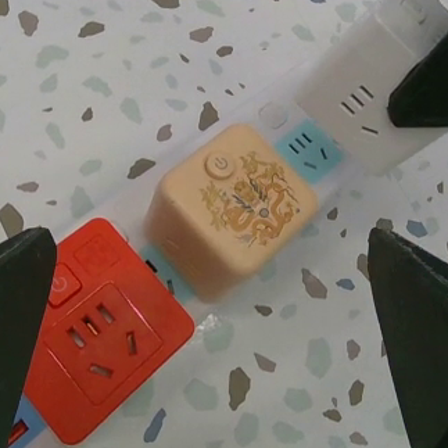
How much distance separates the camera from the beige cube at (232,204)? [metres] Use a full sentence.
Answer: The beige cube at (232,204) is at a depth of 0.230 metres.
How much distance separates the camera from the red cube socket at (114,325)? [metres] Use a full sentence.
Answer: The red cube socket at (114,325) is at a depth of 0.193 metres.
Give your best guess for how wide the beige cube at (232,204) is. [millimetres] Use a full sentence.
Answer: To fit around the beige cube at (232,204), the fingers should spread 72 millimetres.
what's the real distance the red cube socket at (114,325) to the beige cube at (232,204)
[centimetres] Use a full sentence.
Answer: The red cube socket at (114,325) and the beige cube at (232,204) sit about 6.8 centimetres from each other.
